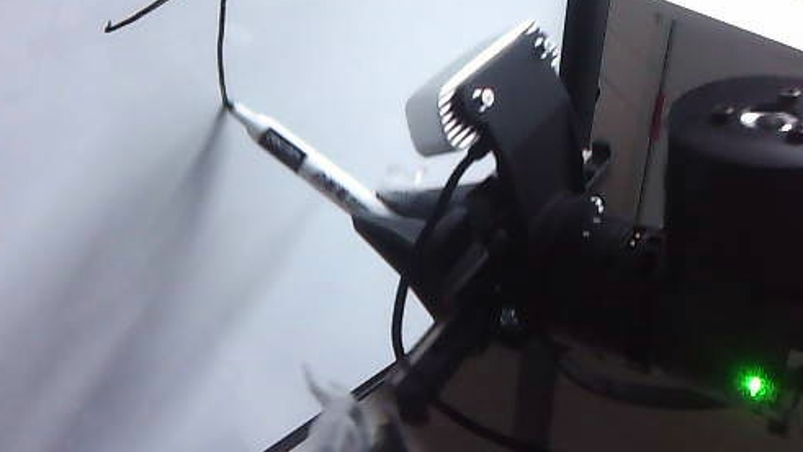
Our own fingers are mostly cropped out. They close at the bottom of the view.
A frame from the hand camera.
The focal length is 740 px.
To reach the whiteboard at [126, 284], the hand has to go left.
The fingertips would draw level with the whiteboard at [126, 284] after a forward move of 24.9 cm.
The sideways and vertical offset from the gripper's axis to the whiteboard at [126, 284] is 16.1 cm to the left and 18.5 cm down.
